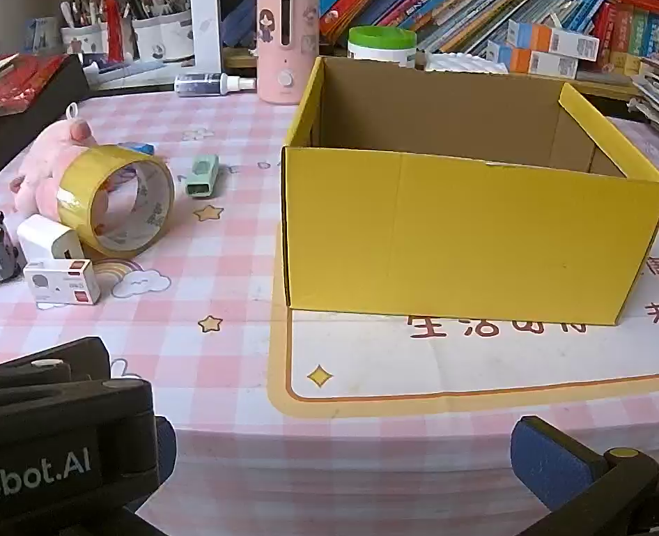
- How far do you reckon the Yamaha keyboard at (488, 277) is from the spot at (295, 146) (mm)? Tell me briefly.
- The camera can't see the Yamaha keyboard from here.
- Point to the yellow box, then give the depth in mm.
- (470, 231), 302 mm
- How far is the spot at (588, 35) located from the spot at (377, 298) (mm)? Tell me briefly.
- Best guess: 681 mm.
